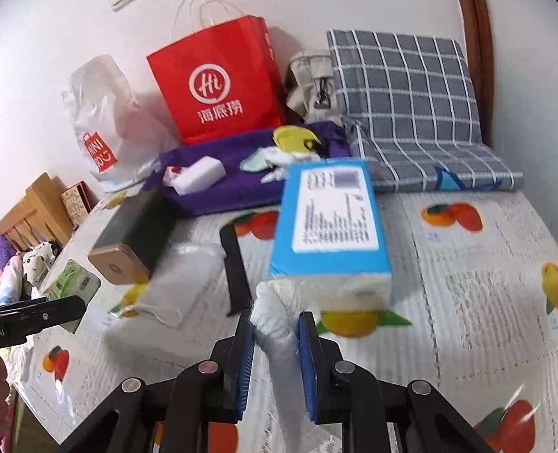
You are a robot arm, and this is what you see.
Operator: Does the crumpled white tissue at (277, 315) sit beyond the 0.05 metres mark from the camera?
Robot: yes
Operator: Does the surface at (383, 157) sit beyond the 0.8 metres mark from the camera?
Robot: no
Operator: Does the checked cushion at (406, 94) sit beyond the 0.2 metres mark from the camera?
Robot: yes
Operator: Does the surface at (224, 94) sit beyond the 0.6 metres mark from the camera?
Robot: no
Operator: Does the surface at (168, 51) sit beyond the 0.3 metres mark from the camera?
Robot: yes
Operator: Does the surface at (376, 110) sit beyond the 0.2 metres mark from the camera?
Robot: yes
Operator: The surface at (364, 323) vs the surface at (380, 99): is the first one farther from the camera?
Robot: no
